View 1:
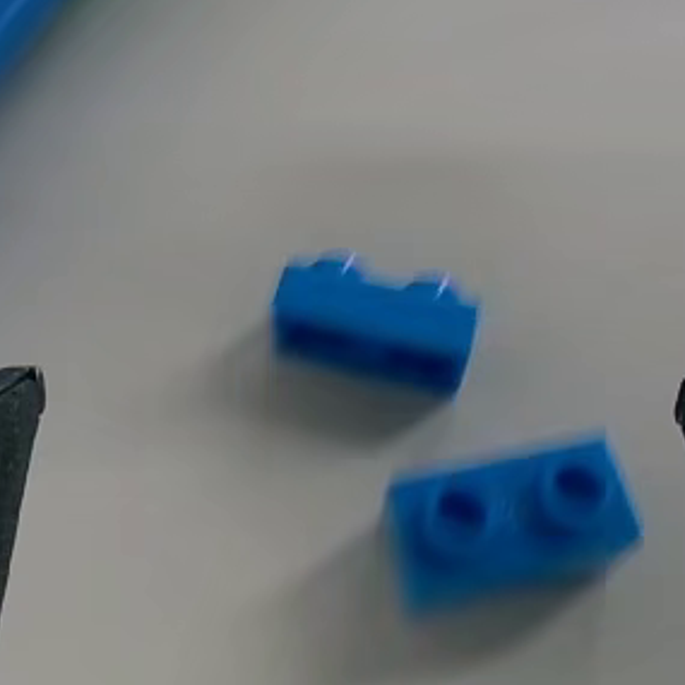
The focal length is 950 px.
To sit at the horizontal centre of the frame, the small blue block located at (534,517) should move left.
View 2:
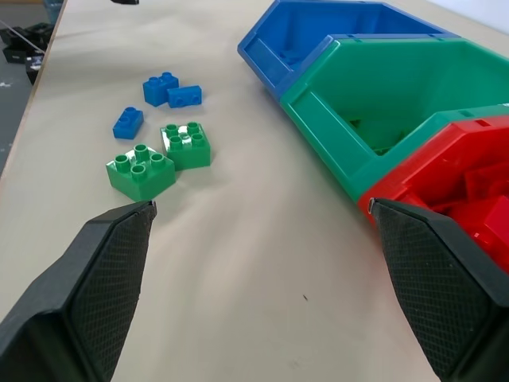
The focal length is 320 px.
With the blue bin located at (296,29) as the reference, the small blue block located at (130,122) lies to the left in the picture.
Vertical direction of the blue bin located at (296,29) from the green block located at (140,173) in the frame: up
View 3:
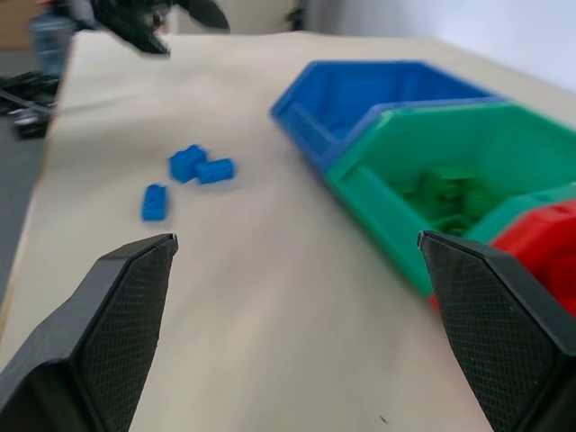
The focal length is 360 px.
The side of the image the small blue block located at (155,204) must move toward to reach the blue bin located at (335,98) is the right.
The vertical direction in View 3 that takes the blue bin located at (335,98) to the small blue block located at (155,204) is down.
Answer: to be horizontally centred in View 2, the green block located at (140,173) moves right.
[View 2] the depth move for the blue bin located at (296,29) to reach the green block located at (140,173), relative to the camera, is closer
